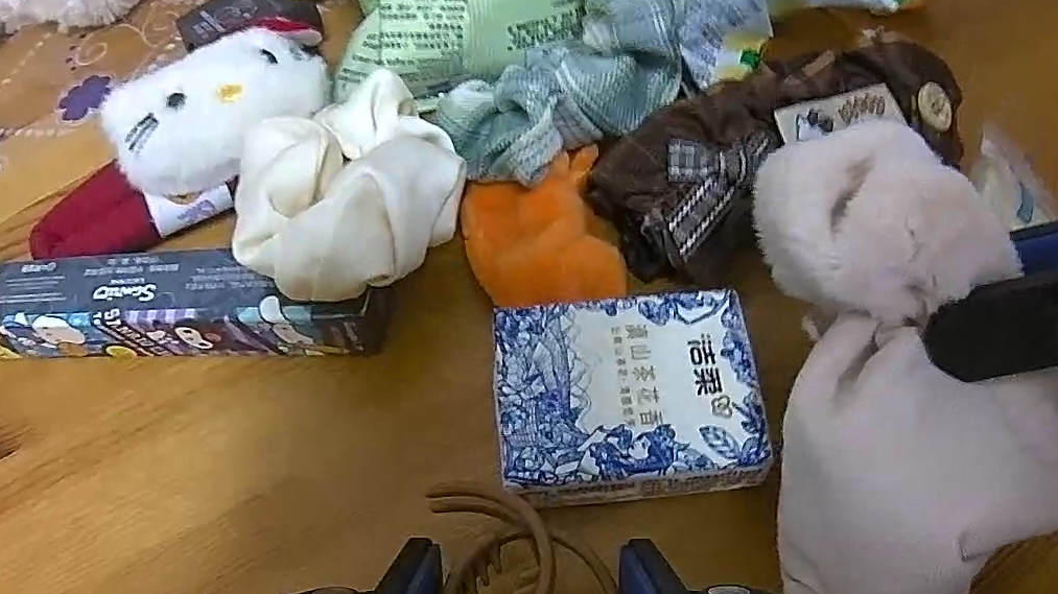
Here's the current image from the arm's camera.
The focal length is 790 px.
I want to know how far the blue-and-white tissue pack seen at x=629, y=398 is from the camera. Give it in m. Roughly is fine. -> 0.18 m
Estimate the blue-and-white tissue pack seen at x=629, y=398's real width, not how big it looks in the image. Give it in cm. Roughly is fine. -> 6 cm
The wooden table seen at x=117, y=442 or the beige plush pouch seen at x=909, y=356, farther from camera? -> the wooden table
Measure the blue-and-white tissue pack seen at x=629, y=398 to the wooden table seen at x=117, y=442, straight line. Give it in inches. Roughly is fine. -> 6 in
